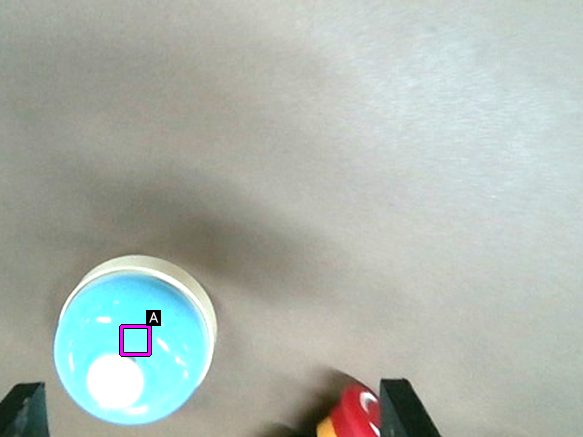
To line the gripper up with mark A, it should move 30mm to the left and 0mm up.
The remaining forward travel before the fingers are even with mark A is 39mm.
